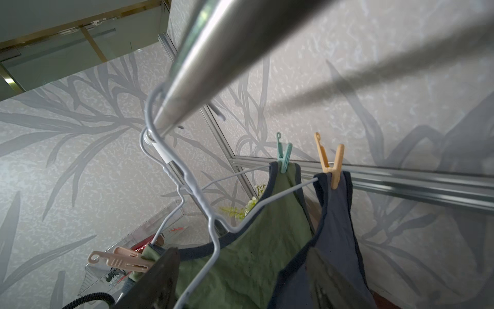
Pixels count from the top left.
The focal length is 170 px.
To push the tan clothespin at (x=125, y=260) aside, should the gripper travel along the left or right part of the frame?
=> Left.
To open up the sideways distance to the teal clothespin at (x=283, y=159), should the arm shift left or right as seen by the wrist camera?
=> Left.
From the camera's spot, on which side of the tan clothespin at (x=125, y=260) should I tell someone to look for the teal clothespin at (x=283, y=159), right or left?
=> Right.
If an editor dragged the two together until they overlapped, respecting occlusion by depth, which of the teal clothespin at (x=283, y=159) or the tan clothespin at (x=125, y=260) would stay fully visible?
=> The tan clothespin.
